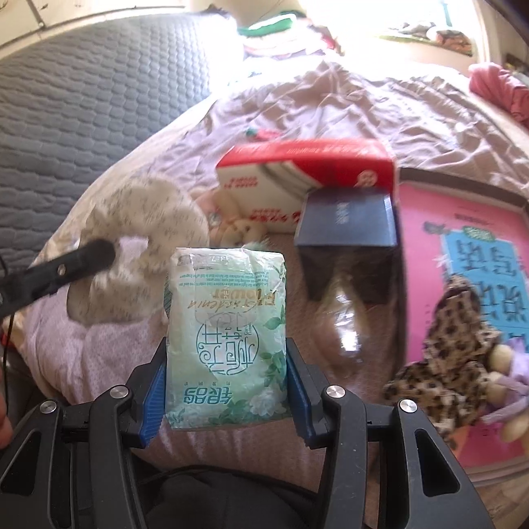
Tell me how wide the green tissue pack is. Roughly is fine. 5 centimetres.
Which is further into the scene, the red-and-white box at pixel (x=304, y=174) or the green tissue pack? The red-and-white box.
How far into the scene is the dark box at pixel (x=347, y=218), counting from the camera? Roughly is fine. 17 centimetres.
